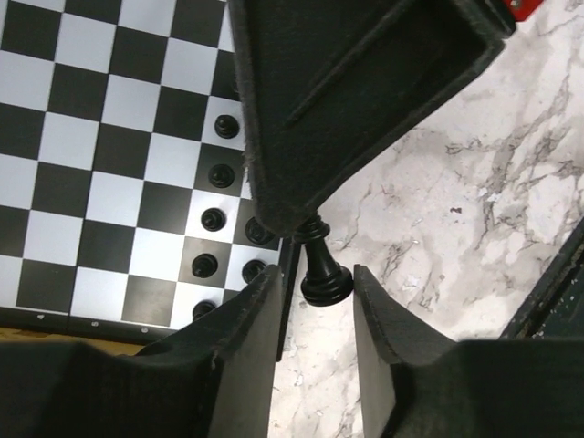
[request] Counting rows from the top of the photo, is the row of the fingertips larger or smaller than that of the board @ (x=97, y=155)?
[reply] The row number is larger for the fingertips.
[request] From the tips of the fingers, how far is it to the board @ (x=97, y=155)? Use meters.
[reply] 0.191 m in a straight line.
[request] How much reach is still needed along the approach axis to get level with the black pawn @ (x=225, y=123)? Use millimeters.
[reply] Approximately 137 mm.
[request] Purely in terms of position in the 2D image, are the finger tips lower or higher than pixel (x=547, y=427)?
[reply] The finger tips are higher in the 2D image.
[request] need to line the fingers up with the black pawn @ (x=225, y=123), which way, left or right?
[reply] Left, no doubt.
